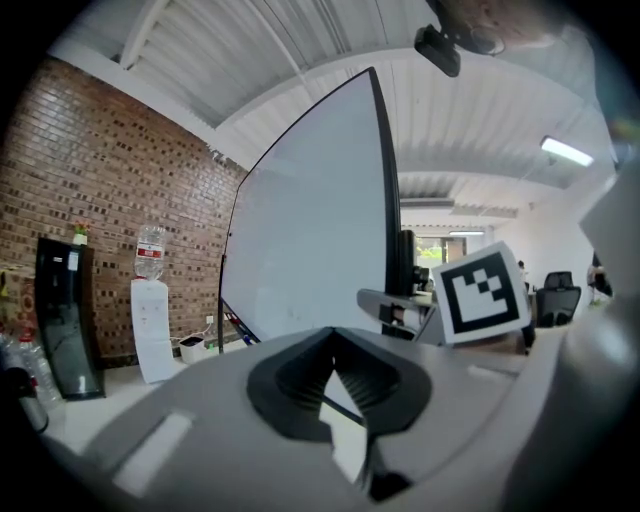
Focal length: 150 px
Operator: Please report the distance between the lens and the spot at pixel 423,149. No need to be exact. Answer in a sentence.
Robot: The spot at pixel 423,149 is at a depth of 5 feet.
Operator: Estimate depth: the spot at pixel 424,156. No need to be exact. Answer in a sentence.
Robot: The depth of the spot at pixel 424,156 is 5 feet.
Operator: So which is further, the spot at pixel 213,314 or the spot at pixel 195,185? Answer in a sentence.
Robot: Comparing the spot at pixel 195,185 and the spot at pixel 213,314, the more distant object is the spot at pixel 213,314.
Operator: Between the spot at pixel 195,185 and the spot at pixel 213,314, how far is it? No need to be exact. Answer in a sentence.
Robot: The vector from the spot at pixel 213,314 to the spot at pixel 195,185 has a length of 4 feet.
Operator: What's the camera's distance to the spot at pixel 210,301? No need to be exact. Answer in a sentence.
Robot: From the look of it, the spot at pixel 210,301 is 4 feet from the camera.
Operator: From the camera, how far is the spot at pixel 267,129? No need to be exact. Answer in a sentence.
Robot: From the lens, the spot at pixel 267,129 is about 5 feet away.
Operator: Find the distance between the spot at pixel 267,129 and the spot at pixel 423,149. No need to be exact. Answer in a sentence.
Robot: distance from the spot at pixel 267,129 to the spot at pixel 423,149 is roughly 6 feet
